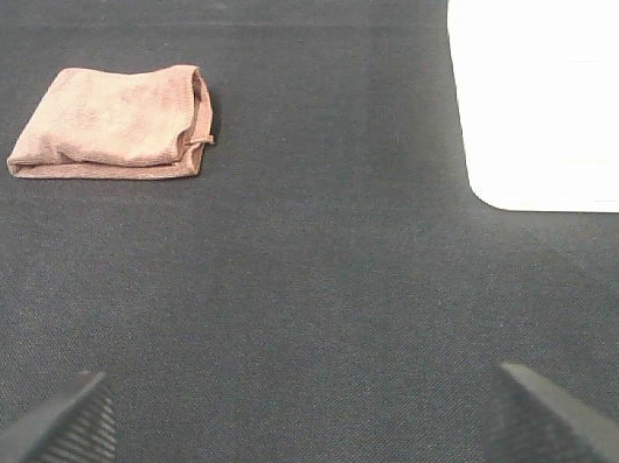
**Would a 100 mm slot accommodate the folded towel widthwise?
A. No B. Yes**
A

